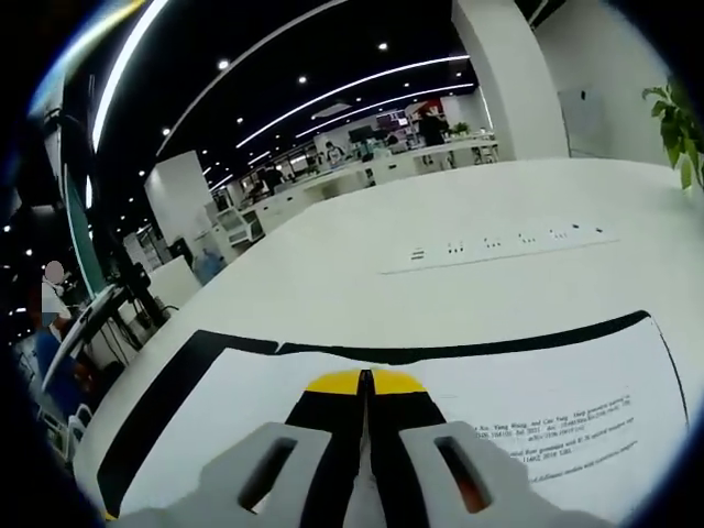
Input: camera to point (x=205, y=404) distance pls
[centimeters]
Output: 14.1 centimeters
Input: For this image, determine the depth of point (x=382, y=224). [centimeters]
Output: 38.8 centimeters
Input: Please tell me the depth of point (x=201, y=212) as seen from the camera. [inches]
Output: 144.9 inches
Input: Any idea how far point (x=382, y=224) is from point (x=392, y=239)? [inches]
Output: 3.1 inches
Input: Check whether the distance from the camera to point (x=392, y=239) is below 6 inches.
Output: No
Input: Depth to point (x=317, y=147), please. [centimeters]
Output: 521.7 centimeters
